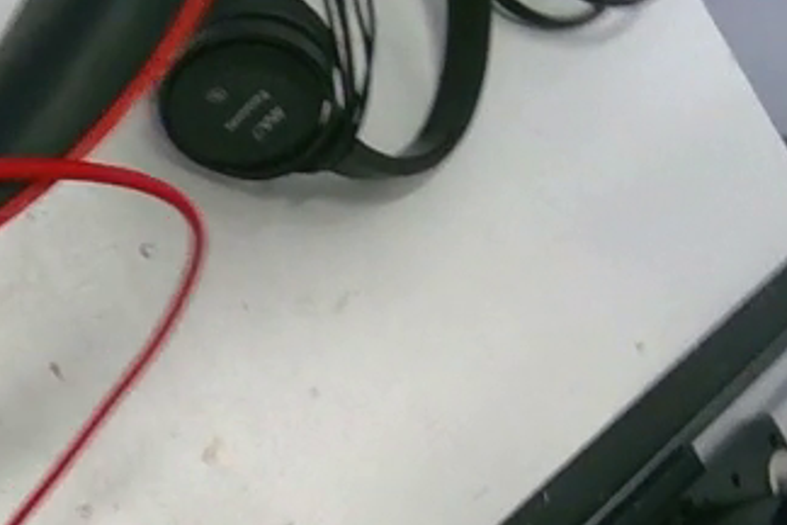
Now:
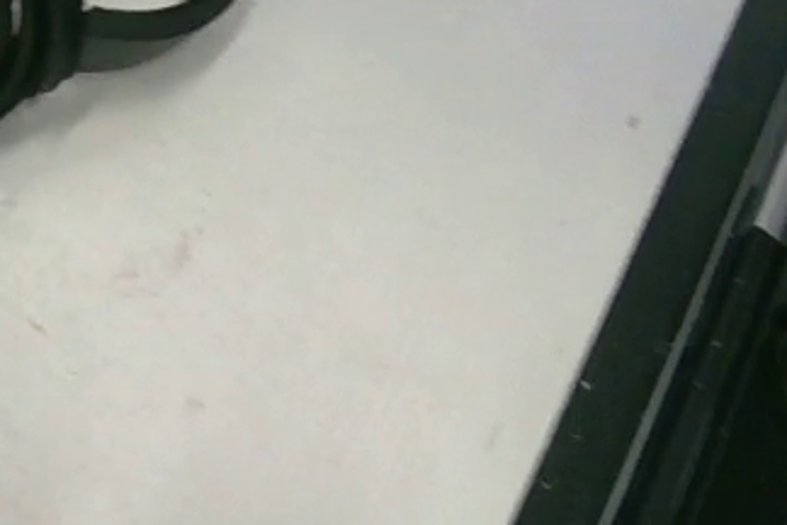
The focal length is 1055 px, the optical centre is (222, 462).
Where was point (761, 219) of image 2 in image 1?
[697, 444]
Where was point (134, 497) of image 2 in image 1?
[263, 429]
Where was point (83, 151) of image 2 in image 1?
[309, 217]
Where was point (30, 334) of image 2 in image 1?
[240, 308]
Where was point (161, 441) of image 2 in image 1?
[290, 404]
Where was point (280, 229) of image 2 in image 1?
[403, 314]
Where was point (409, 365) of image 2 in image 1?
[447, 429]
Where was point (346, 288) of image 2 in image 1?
[428, 366]
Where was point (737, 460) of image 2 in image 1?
out of view
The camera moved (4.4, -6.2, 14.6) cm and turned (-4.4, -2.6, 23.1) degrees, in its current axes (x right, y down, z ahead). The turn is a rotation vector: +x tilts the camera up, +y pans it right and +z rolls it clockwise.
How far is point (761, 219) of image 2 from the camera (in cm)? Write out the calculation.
In image 1: (697, 444)
Lens distortion: small
Corrected for the turn = (697, 444) rotated by (4.4, 2.6, -23.1) degrees = (697, 162)
Parallax in x = 697 − 761 = -64 px
Pixels from centre = 697 − 222 = 475 px
Depth = (focal length × move right − pixels from centre × move ahead) ÷ parallax = (1055 × 4.4 − 475 × 14.6) ÷ (-64) = (4642 − 6935) ÷ (-64) = -2293 ÷ (-64) = 35.8 cm
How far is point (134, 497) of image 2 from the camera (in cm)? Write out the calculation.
In image 1: (263, 429)
Lens distortion: small
Corrected for the turn = (263, 429) rotated by (4.4, 2.6, -23.1) degrees = (278, 326)
Parallax in y = 326 − 497 = -171 px
Pixels from centre = 326 − 462 = -136 px
Depth = (focal length × move down − pixels from centre × move ahead) ÷ parallax = (1055 × (-6.2) − (-136) × 14.6) ÷ (-171) = (-6541 − (-1985.6)) ÷ (-171) = -4555.4 ÷ (-171) = 26.6 cm
